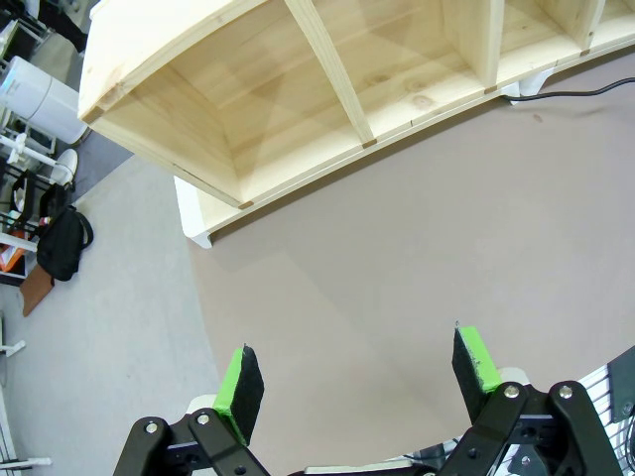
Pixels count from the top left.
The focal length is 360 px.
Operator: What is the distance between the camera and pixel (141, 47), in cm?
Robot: Approximately 23.5 cm.
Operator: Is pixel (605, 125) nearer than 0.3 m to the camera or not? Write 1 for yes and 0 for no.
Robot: 0
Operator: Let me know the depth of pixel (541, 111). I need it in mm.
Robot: Approximately 441 mm.
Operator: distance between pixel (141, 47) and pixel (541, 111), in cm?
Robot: Approximately 52.1 cm.
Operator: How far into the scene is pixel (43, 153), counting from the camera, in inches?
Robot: Approximately 84.2 in.
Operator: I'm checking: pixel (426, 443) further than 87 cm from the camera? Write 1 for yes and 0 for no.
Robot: 0
